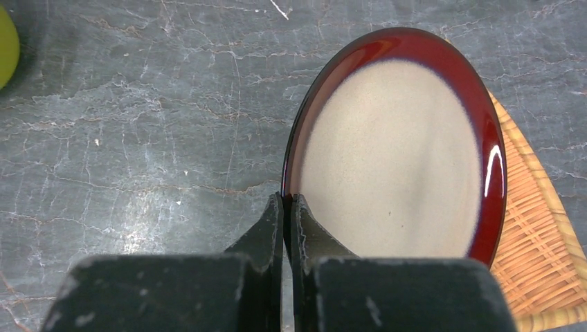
### Under 0.47 m from the camera, the woven mat @ (x=540, y=228)?
Yes

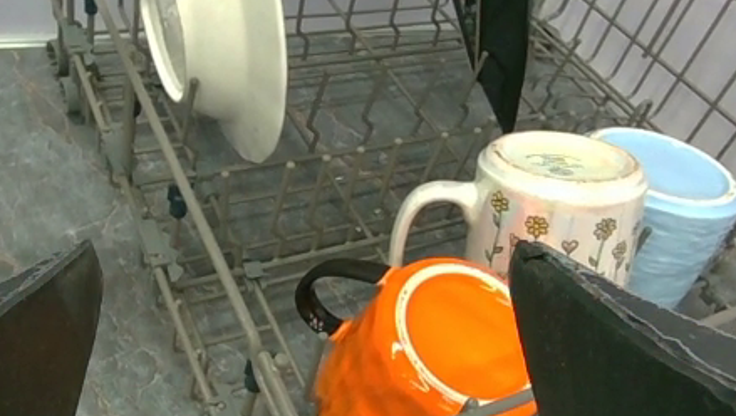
### Under 0.8 m from the camera, the spot at pixel (x=393, y=86)?
Yes

